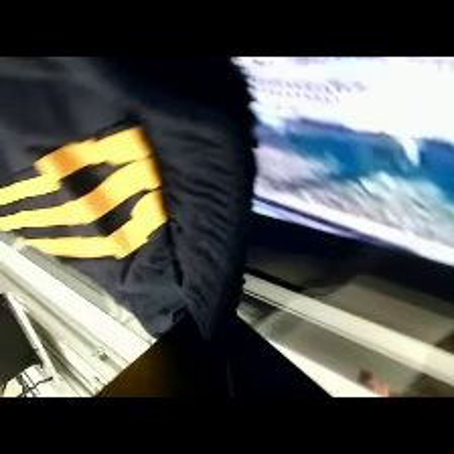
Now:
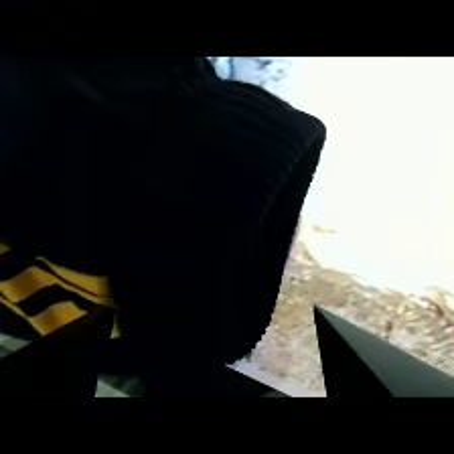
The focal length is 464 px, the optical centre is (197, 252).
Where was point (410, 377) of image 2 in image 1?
on the gripper
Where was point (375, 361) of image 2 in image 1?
on the gripper
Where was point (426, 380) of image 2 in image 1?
on the gripper
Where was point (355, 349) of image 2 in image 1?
on the gripper
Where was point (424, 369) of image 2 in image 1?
on the gripper
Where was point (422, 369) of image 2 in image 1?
on the gripper
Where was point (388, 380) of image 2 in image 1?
on the gripper
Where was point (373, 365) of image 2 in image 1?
on the gripper
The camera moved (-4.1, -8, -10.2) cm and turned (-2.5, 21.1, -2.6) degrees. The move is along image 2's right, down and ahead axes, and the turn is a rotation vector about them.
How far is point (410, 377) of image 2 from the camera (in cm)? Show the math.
In image 1: it moves with the camera, so can't triangulate
Depth by eye ~ 10.4 cm
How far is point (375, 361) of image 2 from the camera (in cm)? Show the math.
In image 1: it moves with the camera, so can't triangulate
Depth by eye ~ 11.5 cm
